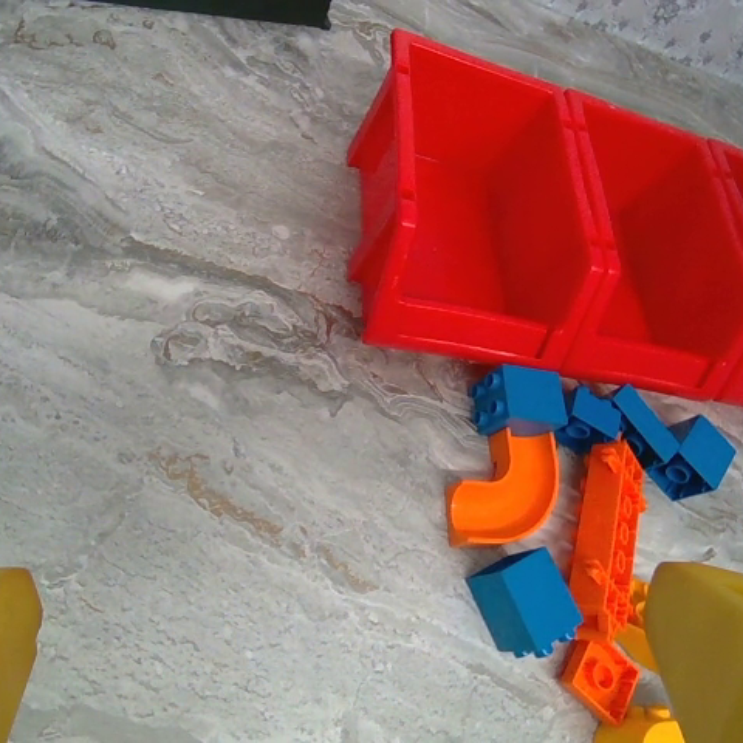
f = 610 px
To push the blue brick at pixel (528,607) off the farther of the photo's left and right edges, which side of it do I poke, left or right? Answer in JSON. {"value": "right"}
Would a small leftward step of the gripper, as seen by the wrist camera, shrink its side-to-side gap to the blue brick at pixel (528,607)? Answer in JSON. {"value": "no"}
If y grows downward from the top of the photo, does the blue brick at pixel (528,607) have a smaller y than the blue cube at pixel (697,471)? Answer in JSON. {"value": "no"}
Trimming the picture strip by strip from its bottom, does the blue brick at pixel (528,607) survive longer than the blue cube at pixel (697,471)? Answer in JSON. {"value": "no"}
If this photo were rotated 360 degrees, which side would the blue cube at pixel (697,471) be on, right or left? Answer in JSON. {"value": "right"}
